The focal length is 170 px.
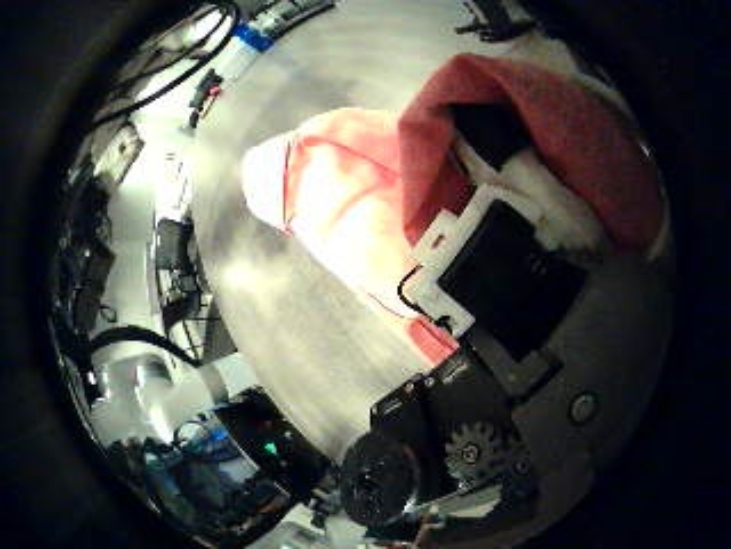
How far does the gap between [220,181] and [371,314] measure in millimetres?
408

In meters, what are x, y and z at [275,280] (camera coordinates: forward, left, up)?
(0.208, 0.108, -0.013)

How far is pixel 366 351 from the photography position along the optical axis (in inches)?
6.34

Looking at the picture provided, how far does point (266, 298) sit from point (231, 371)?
263mm

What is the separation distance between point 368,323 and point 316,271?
76 millimetres

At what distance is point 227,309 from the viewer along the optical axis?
0.276m

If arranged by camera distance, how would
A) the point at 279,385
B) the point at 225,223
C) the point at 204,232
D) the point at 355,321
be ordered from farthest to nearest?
the point at 204,232 > the point at 225,223 > the point at 279,385 > the point at 355,321

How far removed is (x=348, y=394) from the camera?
0.571ft

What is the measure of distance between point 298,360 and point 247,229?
203 mm

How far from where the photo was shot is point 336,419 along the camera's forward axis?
18.5 centimetres

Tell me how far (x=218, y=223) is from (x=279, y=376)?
311 mm

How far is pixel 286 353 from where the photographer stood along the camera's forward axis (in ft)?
0.689

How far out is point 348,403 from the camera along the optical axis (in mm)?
175

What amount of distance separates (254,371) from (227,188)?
0.352 metres

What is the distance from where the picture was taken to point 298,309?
0.194 m

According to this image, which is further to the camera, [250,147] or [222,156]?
[222,156]

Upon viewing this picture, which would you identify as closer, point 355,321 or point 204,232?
point 355,321

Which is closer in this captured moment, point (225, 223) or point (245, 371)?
point (225, 223)

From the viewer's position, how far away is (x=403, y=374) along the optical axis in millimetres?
147

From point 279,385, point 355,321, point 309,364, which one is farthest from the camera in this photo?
point 279,385

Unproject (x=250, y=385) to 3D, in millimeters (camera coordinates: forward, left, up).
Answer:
(323, 265, -280)

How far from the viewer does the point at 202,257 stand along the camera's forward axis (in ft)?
1.071

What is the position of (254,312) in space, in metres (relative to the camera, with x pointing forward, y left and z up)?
(0.233, 0.159, -0.064)
